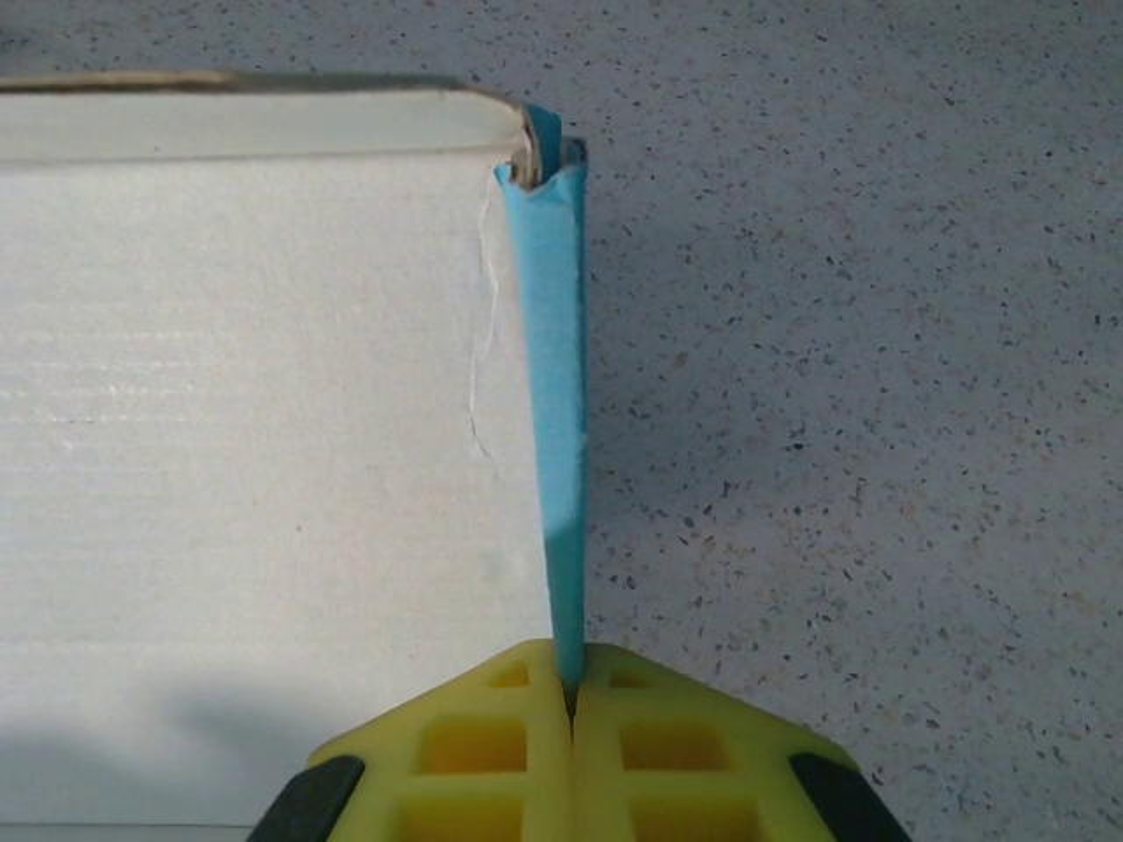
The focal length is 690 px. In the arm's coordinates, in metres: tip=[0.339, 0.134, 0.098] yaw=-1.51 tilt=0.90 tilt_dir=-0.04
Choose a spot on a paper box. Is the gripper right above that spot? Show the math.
Paper box: at (293, 307)
Going straight down, the gripper lands at: (529, 710)
Error right in the image ≈ -0.038 m
Error up in the image ≈ 0.043 m
Image right, in the arm's axes = (cos(yaw), sin(yaw)) = (cos(-1.51), sin(-1.51)) = (0.061, -0.998)
Image up, in the arm's axes = (-sin(yaw), cos(yaw)) = (0.998, 0.061)
Move = error right × image right + error up × image up = -0.038 × (0.061, -0.998) + 0.043 × (0.998, 0.061) = (0.041, 0.041) m
Goal = tip + move = (0.339, 0.134) + (0.041, 0.041) = (0.380, 0.175) m
Length of the move = √(0.041² + 0.041²) = 0.058 m
Lined up (within 0.02 m)? 0.058 ≥ 0.02, so no
